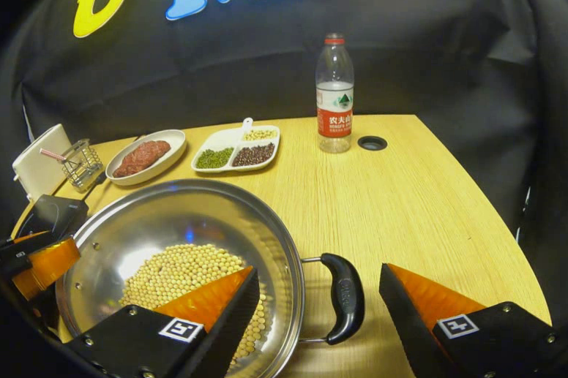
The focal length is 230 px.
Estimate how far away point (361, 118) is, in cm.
53.5
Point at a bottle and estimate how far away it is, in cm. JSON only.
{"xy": [334, 64], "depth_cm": 32.4}
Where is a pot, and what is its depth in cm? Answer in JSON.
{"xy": [188, 210], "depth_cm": 24.1}
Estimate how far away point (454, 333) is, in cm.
5.7
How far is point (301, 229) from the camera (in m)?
0.267
